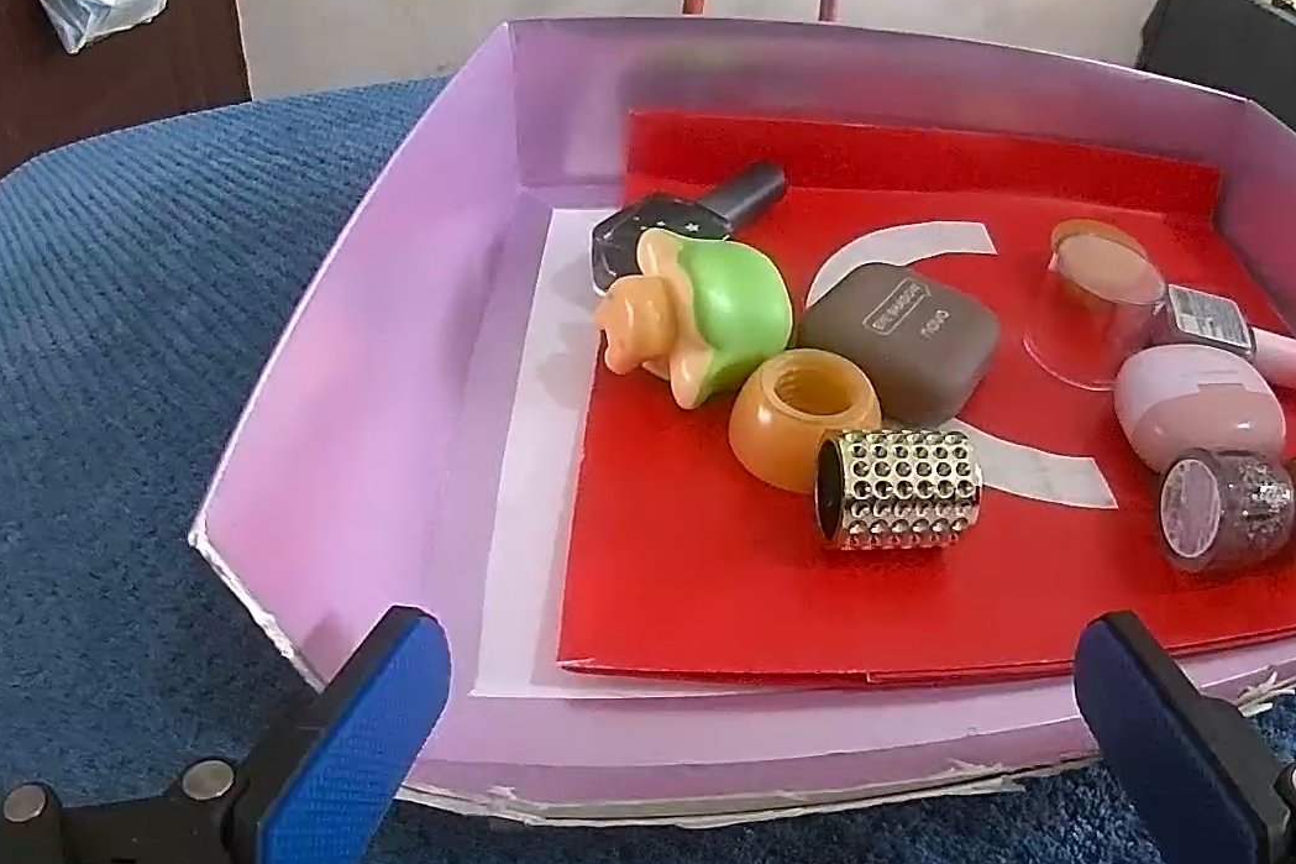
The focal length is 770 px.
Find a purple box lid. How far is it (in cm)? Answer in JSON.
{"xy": [355, 341], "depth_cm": 12.6}
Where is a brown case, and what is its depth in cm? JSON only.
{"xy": [900, 341], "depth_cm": 19.5}
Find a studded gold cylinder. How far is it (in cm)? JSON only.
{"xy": [900, 488], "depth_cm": 15.0}
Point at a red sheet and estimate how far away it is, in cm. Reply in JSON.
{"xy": [713, 575], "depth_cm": 15.8}
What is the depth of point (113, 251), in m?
0.235
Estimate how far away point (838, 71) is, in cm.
26.0
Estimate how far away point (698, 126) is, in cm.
26.6
